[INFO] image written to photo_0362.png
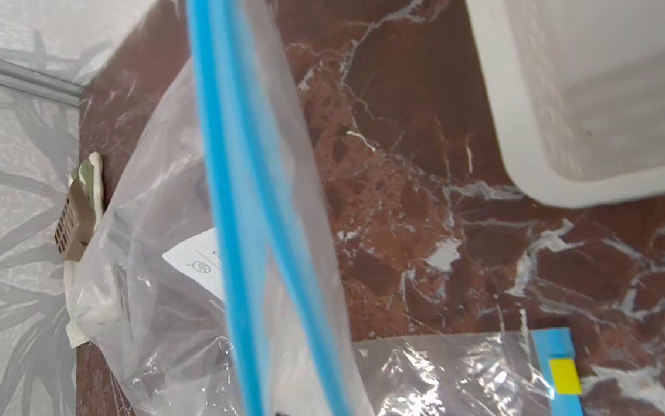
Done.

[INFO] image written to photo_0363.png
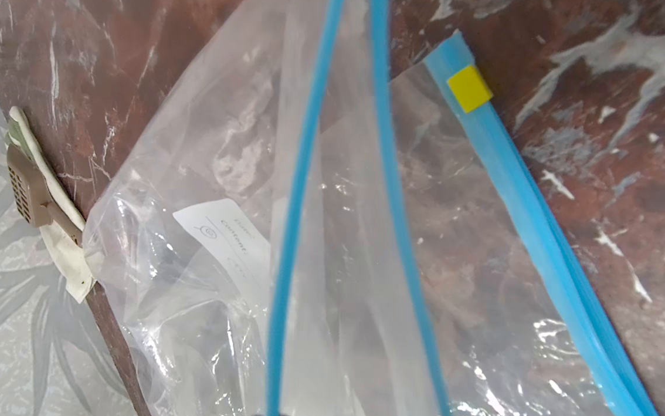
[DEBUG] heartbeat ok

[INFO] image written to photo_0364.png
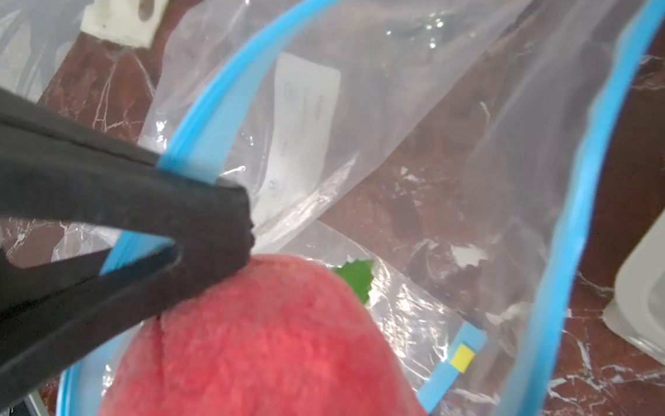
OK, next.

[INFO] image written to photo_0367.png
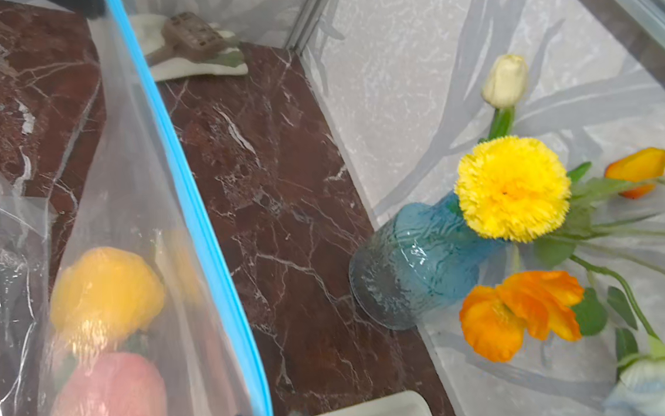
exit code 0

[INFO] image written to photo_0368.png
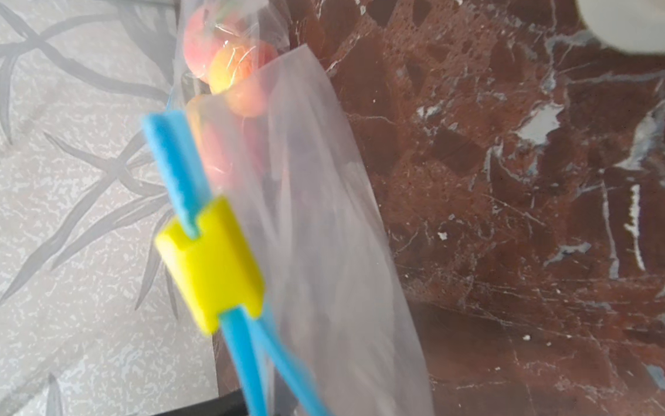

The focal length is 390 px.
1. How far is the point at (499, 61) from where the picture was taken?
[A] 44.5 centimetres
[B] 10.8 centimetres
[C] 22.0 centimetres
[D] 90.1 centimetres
[C]
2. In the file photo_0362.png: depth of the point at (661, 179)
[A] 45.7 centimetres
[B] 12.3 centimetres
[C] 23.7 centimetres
[B]
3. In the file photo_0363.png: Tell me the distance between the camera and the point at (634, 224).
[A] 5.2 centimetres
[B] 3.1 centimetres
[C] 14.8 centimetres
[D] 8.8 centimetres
[C]
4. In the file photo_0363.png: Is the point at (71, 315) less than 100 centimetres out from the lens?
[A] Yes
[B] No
[A]
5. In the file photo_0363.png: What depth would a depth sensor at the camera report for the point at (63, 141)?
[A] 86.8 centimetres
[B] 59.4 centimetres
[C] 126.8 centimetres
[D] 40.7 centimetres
[D]
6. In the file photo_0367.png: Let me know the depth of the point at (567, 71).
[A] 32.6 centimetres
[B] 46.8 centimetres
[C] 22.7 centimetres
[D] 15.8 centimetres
[B]
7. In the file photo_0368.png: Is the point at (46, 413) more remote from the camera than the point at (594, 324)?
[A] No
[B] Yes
[B]
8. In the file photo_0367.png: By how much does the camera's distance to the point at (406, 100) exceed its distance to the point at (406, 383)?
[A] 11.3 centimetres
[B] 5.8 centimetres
[A]
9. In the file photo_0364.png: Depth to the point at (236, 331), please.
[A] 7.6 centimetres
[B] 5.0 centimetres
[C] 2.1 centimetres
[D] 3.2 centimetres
[A]
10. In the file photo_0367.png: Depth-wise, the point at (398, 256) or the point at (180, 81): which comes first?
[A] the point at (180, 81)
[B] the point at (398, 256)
[B]
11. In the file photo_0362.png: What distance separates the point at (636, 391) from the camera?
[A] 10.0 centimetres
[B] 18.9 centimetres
[B]
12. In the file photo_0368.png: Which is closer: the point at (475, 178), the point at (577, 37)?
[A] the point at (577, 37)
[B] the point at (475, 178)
[A]
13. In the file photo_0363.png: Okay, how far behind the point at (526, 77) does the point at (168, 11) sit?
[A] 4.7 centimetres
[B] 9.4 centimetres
[B]
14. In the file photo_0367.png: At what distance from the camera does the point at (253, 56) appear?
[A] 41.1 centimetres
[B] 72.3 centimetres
[B]
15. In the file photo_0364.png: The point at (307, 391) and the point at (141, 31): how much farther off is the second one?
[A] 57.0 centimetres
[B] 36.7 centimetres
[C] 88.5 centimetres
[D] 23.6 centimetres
[B]
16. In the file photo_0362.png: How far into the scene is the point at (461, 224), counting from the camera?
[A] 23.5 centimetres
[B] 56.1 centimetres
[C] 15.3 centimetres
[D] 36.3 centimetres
[A]
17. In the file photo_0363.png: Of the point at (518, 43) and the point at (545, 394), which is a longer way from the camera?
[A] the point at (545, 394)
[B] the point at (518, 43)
[A]
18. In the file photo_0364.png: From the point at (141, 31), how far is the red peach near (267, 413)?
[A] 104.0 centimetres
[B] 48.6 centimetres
[B]
